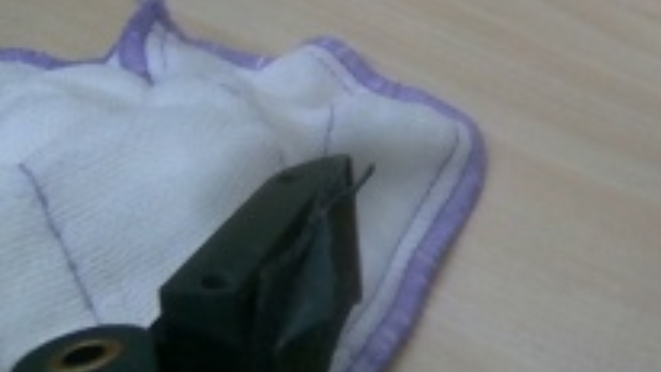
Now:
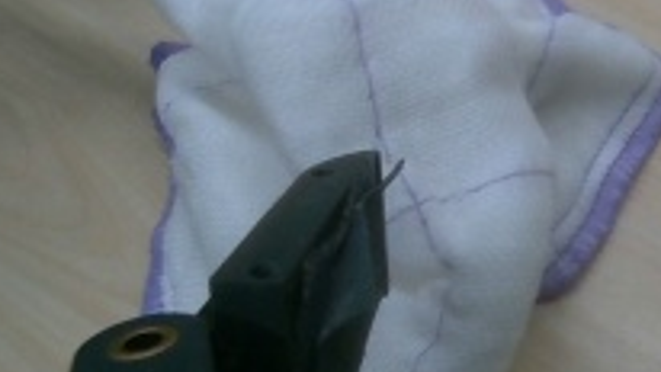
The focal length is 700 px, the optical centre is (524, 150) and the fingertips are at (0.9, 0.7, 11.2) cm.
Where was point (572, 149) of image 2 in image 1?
[374, 235]
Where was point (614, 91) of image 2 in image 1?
[416, 167]
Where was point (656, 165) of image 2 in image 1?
[465, 243]
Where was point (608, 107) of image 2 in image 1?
[411, 185]
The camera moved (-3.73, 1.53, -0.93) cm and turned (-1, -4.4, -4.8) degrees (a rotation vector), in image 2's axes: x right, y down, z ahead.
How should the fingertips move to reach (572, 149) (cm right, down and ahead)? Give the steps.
Same point in image 1: (374, 235)
Lens distortion: small
Without the rotation = (374, 235) rotated by (1, 4.4, 4.8) degrees = (424, 211)
Shift in x = 424 - 572 = -148 px
Pixels from centre = 424 - 524 = -100 px
Depth = (focal length * move right - pixels from centre * move ahead) / shift = (700 * (-3.73) - (-100) * (-0.93)) / (-148) = (-2611 - 93) / (-148) = -2704 / (-148) = 18.3 cm
Right of the camera = (x - centre x) * depth / focal length = (572 - 524) * 18.3 / 700 = 1.3 cm
Down from the camera = (y - centre y) * depth / focal length = (149 - 150) * 18.3 / 700 = 0.0 cm
From the fingertips = (right, down, depth) - fingertips = (1.3, 0.0, 18.3) - (0.9, 0.7, 11.2) = (0.4, -0.7, 7.1) cm
Between the fingers? no
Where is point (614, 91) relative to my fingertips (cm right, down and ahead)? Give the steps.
Same point in image 1: (416, 167)
Lens distortion: small
Without the rotation = (416, 167) rotated by (1, 4.4, 4.8) degrees = (470, 148)
Shift in x = 470 - 614 = -144 px
Pixels from centre = 470 - 524 = -54 px
Depth = (focal length * move right - pixels from centre * move ahead) / shift = (700 * (-3.73) - (-54) * (-0.93)) / (-144) = (-2611 - 50.22) / (-144) = -2661.22 / (-144) = 18.5 cm
Right of the camera = (x - centre x) * depth / focal length = (614 - 524) * 18.5 / 700 = 2.4 cm
Down from the camera = (y - centre y) * depth / focal length = (91 - 150) * 18.5 / 700 = -1.6 cm
From the fingertips = (right, down, depth) - fingertips = (2.4, -1.6, 18.5) - (0.9, 0.7, 11.2) = (1.5, -2.3, 7.3) cm
Between the fingers? no
